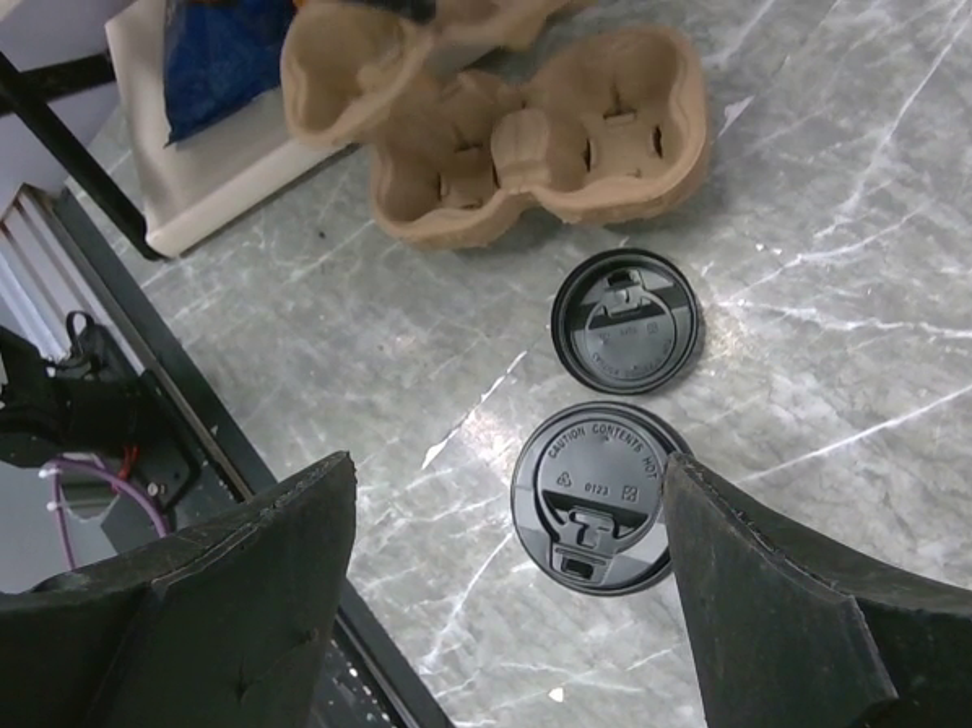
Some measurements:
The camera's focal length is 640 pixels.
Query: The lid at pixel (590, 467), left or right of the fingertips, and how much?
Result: right 3.1 cm
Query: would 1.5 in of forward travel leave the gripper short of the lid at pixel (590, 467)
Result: yep
